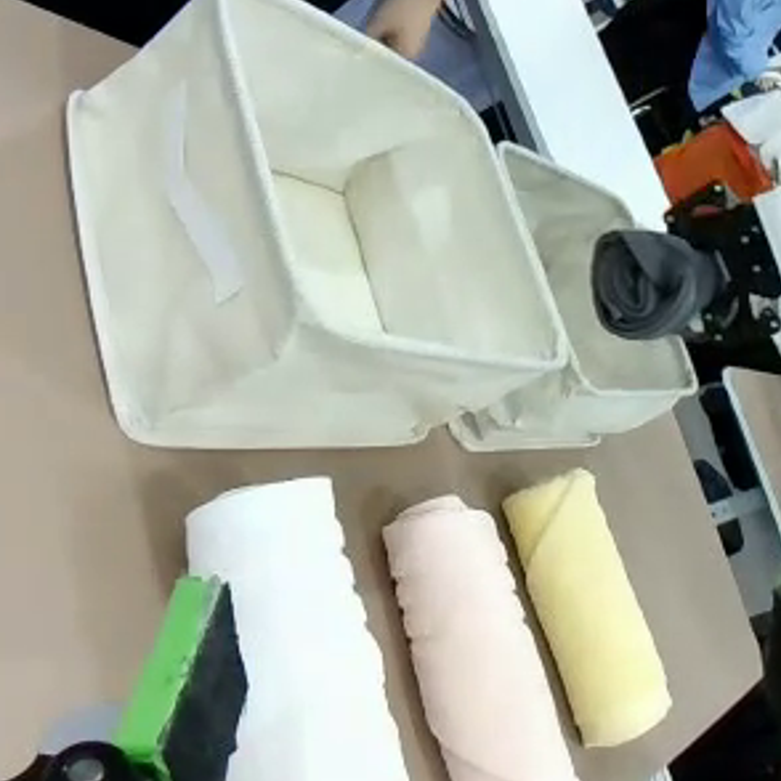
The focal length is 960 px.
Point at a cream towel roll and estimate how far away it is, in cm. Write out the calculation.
Position in the image: (575, 572)
Edge pixels: (543, 484), (635, 736)
Size in pixels = sqrt((635 - 543)^2 + (736 - 484)^2) = 268 px
True size: about 20.7 cm
Depth = focal length * true size / size in pixels = 960 * 20.7 / 268 = 74.1 cm
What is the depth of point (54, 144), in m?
0.499
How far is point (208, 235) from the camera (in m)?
0.455
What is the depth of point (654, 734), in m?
0.810
